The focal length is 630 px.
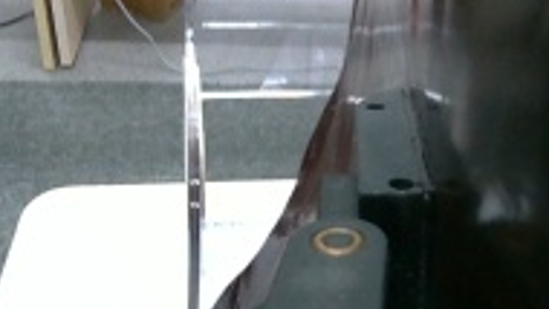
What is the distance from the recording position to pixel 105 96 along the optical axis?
157.3 centimetres

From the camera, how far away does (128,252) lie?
353 mm

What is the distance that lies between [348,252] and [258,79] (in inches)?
9.91

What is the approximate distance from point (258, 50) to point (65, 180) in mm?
1118

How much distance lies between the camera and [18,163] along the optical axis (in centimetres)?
137.8

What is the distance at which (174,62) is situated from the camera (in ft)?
5.639

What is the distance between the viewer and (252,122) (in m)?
1.516

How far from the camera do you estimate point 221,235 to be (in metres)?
0.364

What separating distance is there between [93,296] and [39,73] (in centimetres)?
141.6

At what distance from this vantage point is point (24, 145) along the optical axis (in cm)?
142.2

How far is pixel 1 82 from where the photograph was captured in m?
1.592

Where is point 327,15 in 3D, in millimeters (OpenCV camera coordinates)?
(177, -451, 2006)

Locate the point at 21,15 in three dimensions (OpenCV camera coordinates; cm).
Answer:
(-69.7, -39.4, 184.5)

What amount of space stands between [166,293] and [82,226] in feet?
0.220

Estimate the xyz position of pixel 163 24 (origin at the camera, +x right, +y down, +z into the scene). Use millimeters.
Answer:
(-316, -382, 1865)

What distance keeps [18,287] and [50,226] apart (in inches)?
1.60

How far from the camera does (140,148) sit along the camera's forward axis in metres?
1.439
